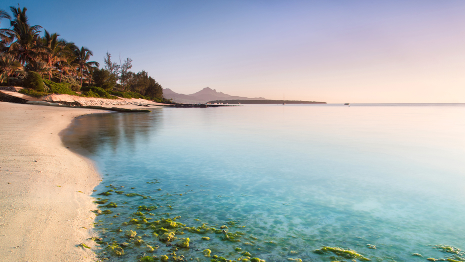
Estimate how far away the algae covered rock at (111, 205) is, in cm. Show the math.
Edges: (103, 206), (117, 205)
Actual size ≈ 27.6 cm
Size in the image = sqrt((117 - 103)^2 + (206 - 205)^2) = 14 px
Focal length ≈ 230 px
Depth = focal length * actual size / size in the image = 230 * 27.6 / 14 = 453.4 cm
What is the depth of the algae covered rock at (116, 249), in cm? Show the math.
Edges: (109, 244), (122, 255)
Actual size ≈ 23.0 cm
Size in the image = sqrt((122 - 109)^2 + (255 - 244)^2) = 17 px
Depth = focal length * actual size / size in the image = 230 * 23.0 / 17 = 311.2 cm
